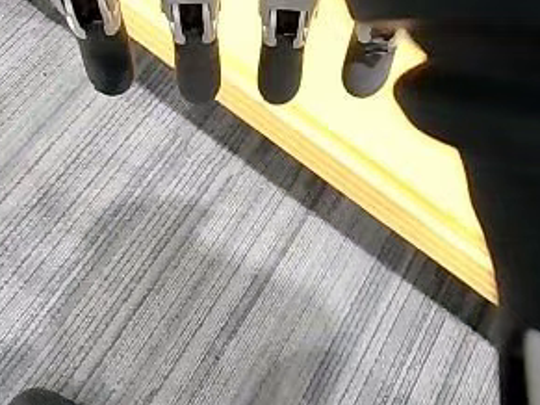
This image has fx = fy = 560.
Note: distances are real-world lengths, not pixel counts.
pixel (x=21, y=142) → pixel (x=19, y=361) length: 22 centimeters.
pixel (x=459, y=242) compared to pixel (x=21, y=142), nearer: Pixel (x=459, y=242).
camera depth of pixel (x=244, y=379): 59 centimeters.
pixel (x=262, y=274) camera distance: 62 centimeters.
